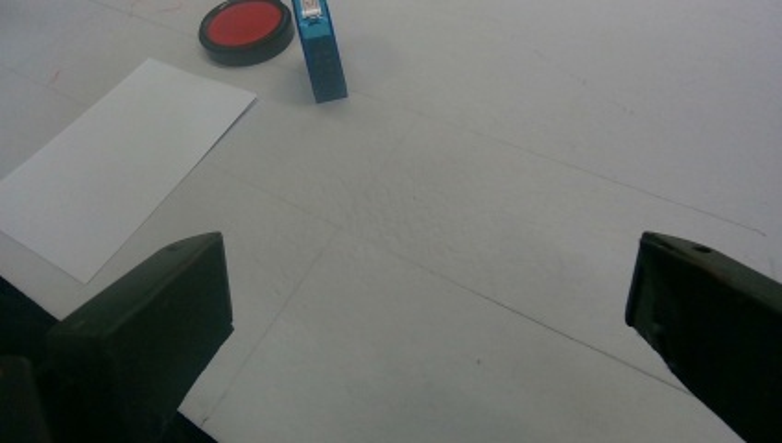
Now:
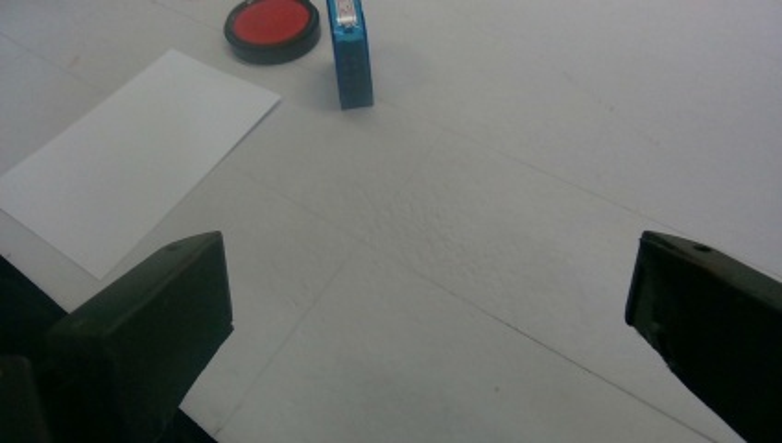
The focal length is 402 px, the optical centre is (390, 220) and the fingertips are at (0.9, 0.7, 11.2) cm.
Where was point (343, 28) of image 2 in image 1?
[308, 20]
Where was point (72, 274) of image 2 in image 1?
[58, 279]
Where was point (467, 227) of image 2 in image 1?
[444, 207]
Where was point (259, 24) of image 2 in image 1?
[232, 27]
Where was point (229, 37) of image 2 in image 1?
[204, 42]
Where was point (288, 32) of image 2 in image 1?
[261, 32]
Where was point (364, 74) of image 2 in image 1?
[335, 67]
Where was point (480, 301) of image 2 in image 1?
[459, 277]
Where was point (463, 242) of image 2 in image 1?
[441, 221]
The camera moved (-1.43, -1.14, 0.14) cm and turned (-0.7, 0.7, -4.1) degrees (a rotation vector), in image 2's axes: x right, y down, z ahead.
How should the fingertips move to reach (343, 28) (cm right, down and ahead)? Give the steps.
Match in image 1: (308, 20)
Lens distortion: small
With the camera's turn undone = (308, 20) rotated by (0.7, -0.7, 4.1) degrees = (317, 8)
Disparity in x = 317 - 343 = -26 px
Pixels from centre = 317 - 390 = -73 px
Depth = (focal length * move right - pixels from centre * move ahead) / disparity = (402 * (-1.43) - (-73) * 0.14) / (-26) = (-574.86 - (-10.22)) / (-26) = -564.64 / (-26) = 21.7 cm
Right of the camera = (x - centre x) * depth / focal length = (343 - 390) * 21.7 / 402 = -2.5 cm
Down from the camera = (y - centre y) * depth / focal length = (28 - 220) * 21.7 / 402 = -10.4 cm
From the fingertips = (right, down, depth) - fingertips = (-2.5, -10.4, 21.7) - (0.9, 0.7, 11.2) = (-3.4, -11.1, 10.5) cm
Between the fingers? no
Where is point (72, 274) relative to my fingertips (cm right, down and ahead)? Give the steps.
Match in image 1: (58, 279)
Lens distortion: small
With the camera's turn undone = (58, 279) rotated by (0.7, -0.7, 4.1) degrees = (47, 250)
Disparity in x = 47 - 72 = -25 px
Pixels from centre = 47 - 390 = -343 px
Depth = (focal length * move right - pixels from centre * move ahead) / disparity = (402 * (-1.43) - (-343) * 0.14) / (-25) = (-574.86 - (-48.02)) / (-25) = -526.84 / (-25) = 21.1 cm
Right of the camera ~ -16.9 cm
Down from the camera ~ 2.8 cm
From the fingertips = (right, down, depth) - fingertips = (-16.9, 2.8, 21.1) - (0.9, 0.7, 11.2) = (-17.8, 2.1, 9.9) cm
Between the fingers? no
